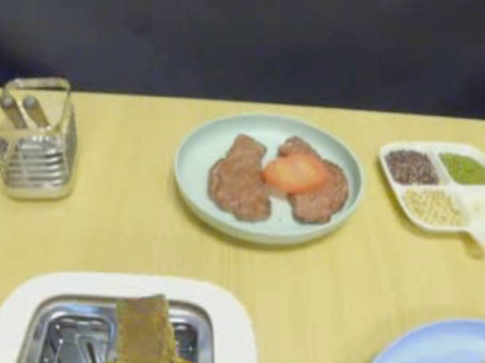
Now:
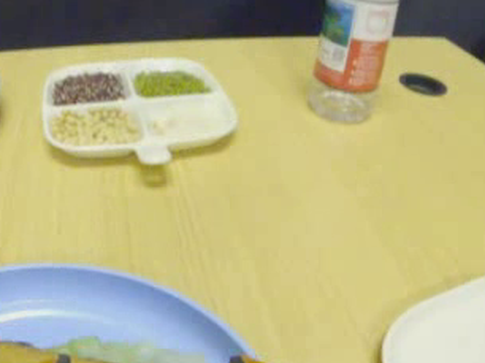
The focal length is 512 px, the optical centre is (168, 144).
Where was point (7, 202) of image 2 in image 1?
[391, 266]
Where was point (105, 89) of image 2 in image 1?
[425, 169]
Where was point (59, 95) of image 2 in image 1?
[395, 172]
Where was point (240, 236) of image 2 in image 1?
out of view
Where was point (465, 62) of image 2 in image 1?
out of view
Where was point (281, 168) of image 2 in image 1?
out of view
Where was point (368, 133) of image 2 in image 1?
out of view
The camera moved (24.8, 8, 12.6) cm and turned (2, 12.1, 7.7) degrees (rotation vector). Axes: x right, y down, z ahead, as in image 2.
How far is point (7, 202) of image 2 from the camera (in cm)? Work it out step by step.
Same point in image 1: (391, 266)
Lens distortion: too large to triangulate
Depth ≈ 34.8 cm
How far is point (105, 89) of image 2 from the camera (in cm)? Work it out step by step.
Same point in image 1: (425, 169)
Lens distortion: too large to triangulate
Depth ≈ 47.8 cm
